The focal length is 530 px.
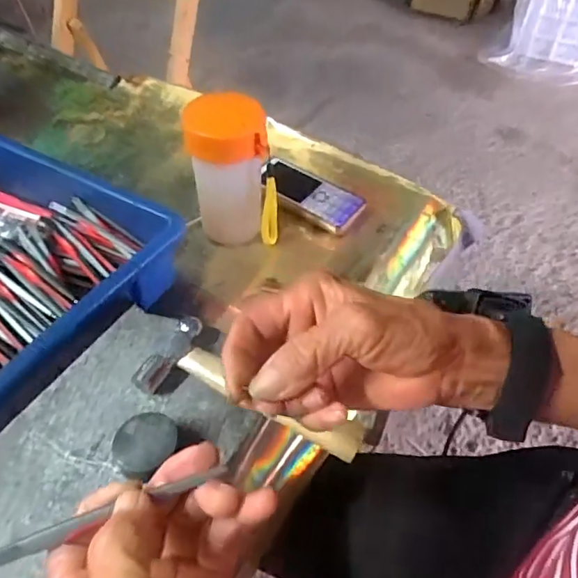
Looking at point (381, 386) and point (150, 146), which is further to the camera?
point (150, 146)

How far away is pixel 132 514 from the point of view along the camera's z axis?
0.647 ft

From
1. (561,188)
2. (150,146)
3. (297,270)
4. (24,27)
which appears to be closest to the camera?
(297,270)

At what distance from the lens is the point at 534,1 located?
187.6cm

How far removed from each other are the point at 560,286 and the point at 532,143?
60.0 cm

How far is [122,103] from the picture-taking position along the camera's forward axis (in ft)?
2.237

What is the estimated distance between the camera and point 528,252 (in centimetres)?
131.0

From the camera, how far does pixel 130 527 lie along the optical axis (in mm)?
192

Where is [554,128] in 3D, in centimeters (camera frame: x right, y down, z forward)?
(83.9, -50.7, 168.2)

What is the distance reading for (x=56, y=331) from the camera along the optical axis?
385 millimetres

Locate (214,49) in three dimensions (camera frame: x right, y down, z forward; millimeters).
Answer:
(-223, -720, 1602)

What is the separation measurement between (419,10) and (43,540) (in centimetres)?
249.2

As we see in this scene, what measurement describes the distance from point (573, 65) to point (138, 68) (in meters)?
1.528

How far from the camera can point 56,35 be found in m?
1.166

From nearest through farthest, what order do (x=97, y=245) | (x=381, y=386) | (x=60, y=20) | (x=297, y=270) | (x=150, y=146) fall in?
(x=381, y=386) < (x=97, y=245) < (x=297, y=270) < (x=150, y=146) < (x=60, y=20)

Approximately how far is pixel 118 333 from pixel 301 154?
33.5cm

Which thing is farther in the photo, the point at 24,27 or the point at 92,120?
the point at 24,27

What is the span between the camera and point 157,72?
5.538 ft

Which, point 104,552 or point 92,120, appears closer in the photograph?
point 104,552

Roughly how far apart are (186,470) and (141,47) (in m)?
1.642

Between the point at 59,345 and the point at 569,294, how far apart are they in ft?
3.775

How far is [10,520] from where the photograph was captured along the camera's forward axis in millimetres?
300

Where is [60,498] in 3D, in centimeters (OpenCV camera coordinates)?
(-13.3, 12.2, 31.0)
